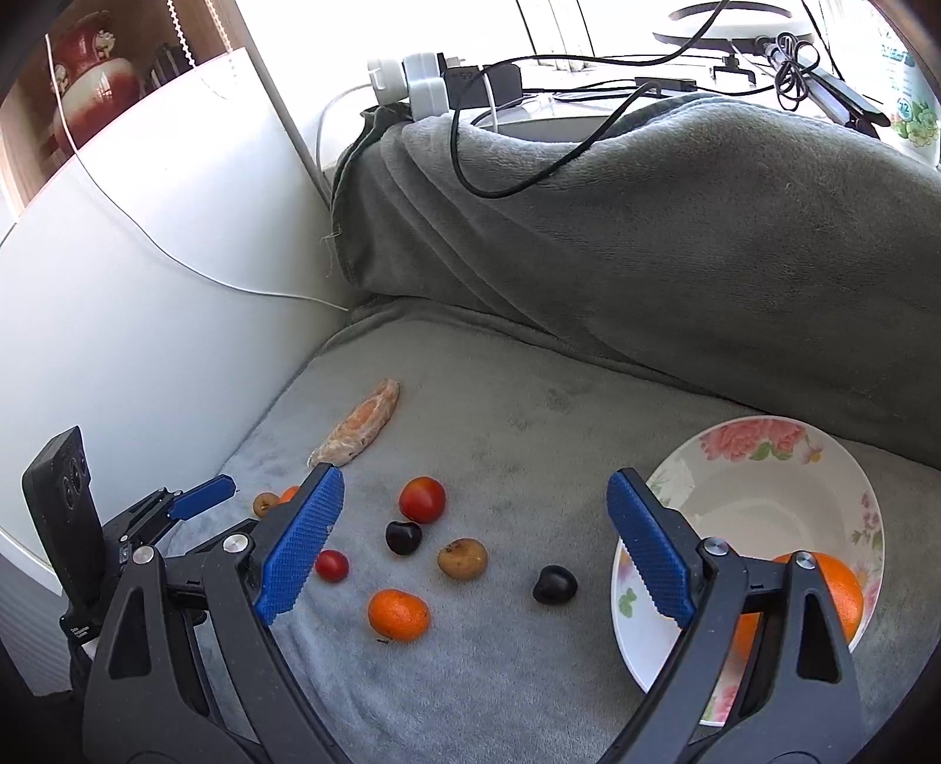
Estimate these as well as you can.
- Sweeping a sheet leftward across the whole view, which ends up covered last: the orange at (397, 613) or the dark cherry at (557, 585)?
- the orange
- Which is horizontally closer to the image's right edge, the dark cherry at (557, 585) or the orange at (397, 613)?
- the dark cherry
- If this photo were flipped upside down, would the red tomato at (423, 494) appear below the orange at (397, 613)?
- yes
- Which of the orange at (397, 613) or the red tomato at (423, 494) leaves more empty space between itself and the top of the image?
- the orange
